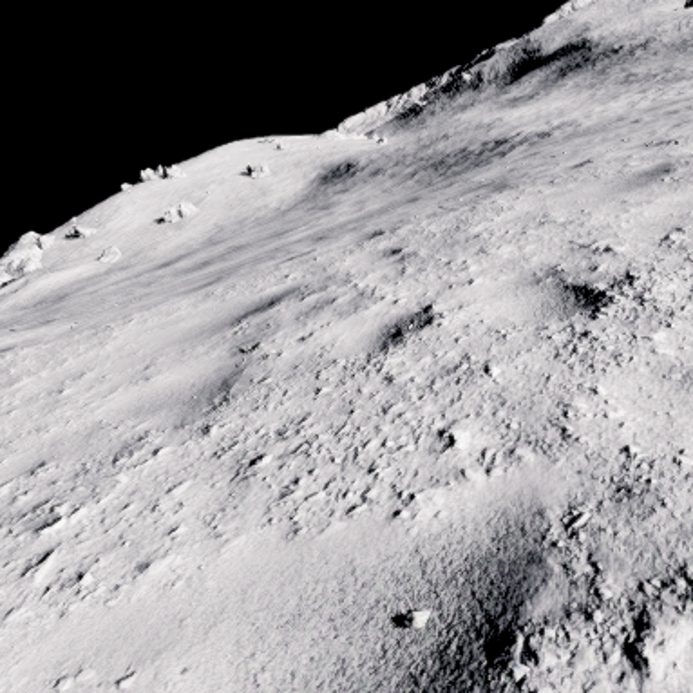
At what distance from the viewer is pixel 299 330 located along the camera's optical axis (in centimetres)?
419

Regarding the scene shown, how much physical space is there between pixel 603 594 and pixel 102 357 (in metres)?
4.64

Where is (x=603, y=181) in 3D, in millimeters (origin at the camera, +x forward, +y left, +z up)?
(6067, -2776, 1760)

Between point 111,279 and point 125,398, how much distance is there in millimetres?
81439

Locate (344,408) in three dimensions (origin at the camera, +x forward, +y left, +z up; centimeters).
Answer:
(276, 0, -30)

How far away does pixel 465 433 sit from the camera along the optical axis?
2.21 metres

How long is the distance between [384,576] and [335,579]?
154mm

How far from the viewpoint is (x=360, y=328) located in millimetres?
3818

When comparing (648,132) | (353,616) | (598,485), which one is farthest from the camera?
(648,132)

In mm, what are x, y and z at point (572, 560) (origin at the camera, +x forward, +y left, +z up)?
(1443, -605, -570)

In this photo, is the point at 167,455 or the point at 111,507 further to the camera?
the point at 167,455

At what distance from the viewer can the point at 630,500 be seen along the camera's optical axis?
5.16 feet

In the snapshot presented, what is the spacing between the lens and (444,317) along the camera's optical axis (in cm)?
353

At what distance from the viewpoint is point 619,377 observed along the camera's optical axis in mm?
2227

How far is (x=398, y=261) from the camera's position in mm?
5281

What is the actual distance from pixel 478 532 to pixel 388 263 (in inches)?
154

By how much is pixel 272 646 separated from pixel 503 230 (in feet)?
14.6

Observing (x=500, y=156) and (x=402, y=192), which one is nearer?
(x=500, y=156)

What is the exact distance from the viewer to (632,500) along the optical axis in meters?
1.57

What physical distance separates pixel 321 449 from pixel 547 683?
4.71 feet

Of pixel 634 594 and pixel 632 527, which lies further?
pixel 632 527

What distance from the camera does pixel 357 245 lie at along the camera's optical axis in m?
6.59

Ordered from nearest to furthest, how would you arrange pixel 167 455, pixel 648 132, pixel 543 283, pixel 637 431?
1. pixel 637 431
2. pixel 167 455
3. pixel 543 283
4. pixel 648 132
